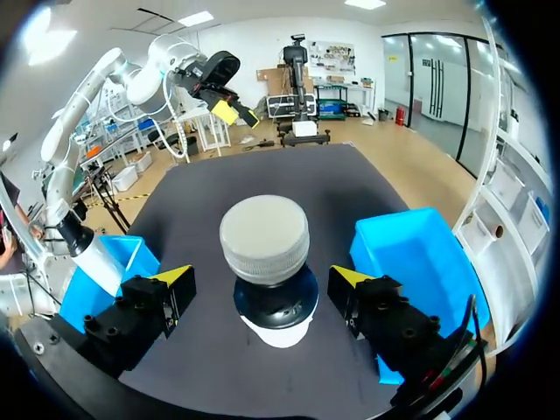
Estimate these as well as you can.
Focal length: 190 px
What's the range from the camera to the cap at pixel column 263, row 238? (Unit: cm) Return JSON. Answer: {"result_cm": 7.3}
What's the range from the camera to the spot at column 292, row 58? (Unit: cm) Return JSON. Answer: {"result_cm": 176.2}
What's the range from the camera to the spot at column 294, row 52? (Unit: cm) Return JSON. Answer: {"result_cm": 170.8}
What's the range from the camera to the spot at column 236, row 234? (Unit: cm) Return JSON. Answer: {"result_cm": 7.6}
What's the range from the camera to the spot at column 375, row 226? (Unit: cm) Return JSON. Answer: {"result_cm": 23.6}
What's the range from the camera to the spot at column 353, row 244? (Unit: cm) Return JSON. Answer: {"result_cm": 25.9}
